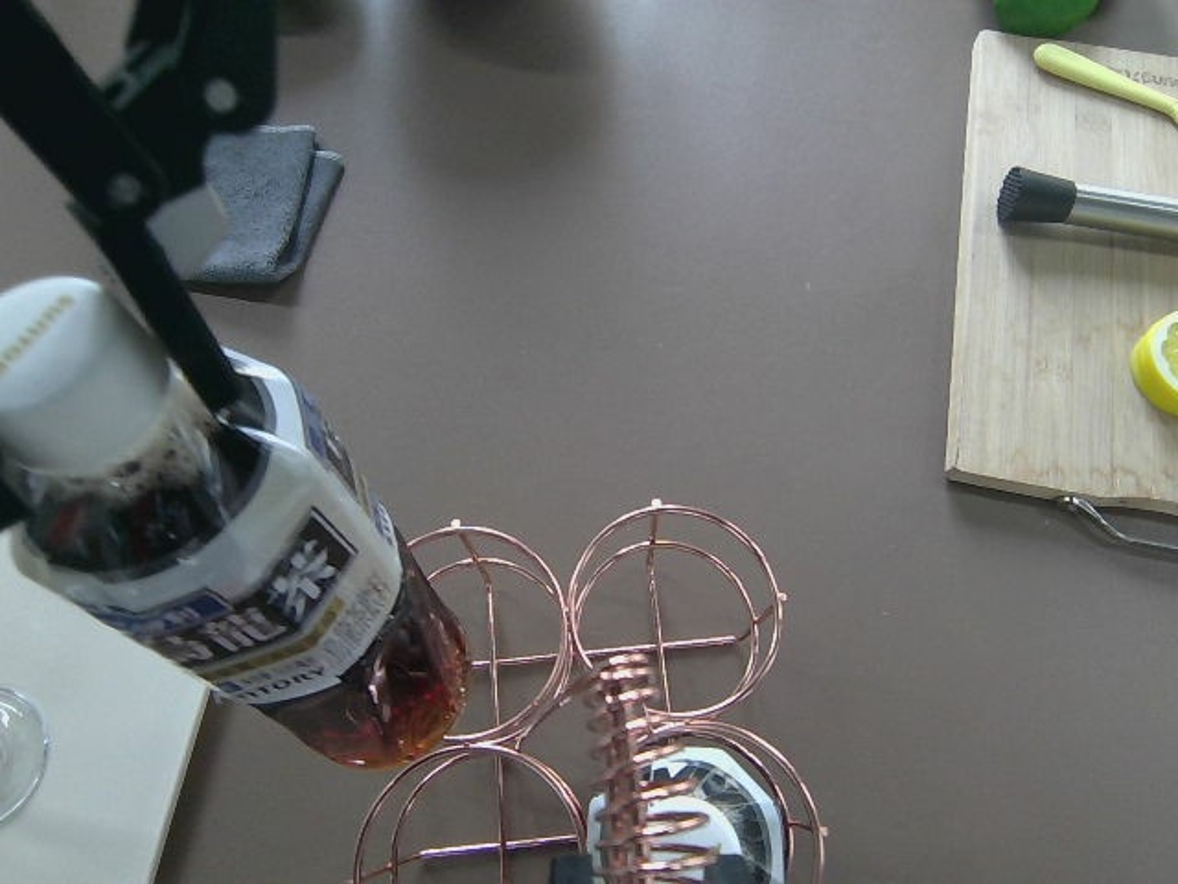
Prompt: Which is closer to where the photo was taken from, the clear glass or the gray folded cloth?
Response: The clear glass

